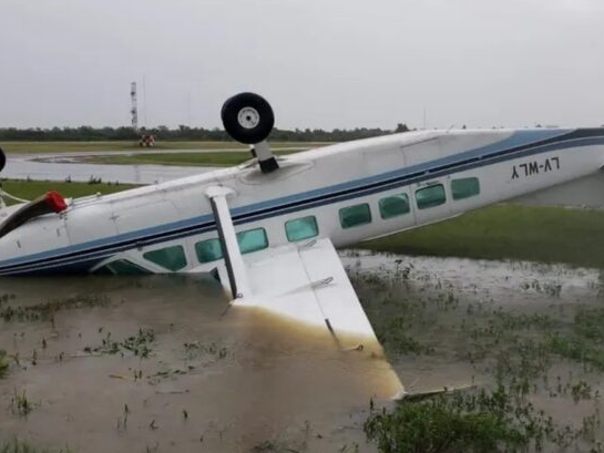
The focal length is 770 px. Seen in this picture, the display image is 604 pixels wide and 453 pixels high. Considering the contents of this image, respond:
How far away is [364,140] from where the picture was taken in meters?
17.3

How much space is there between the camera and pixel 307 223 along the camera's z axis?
15.7 meters

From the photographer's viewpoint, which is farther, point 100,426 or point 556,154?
point 556,154

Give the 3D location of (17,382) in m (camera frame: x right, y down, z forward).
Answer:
(-3.57, 1.97, 10.05)

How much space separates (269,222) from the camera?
15575mm

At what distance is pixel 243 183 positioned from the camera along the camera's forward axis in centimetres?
1590

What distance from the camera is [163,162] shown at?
183 ft

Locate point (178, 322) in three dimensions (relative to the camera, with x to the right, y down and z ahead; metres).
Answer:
(-2.00, 1.58, 12.84)

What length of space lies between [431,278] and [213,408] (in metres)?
8.58

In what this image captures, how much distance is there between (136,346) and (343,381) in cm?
369

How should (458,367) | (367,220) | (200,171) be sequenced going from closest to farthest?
(458,367) < (367,220) < (200,171)

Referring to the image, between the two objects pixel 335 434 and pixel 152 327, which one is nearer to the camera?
pixel 335 434

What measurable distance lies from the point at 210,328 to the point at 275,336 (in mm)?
2051

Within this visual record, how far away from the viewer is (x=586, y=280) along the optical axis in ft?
51.2

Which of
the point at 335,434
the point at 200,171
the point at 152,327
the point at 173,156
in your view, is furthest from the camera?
the point at 173,156

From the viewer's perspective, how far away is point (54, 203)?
16.4 m

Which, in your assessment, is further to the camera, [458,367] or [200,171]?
[200,171]

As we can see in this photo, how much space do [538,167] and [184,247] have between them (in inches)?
310

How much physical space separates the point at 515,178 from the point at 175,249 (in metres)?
7.47

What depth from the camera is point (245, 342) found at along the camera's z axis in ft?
37.1

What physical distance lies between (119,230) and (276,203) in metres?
3.25

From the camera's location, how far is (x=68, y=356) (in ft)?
36.7

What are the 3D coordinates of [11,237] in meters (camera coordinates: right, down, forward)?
(-6.07, 0.23, 16.78)
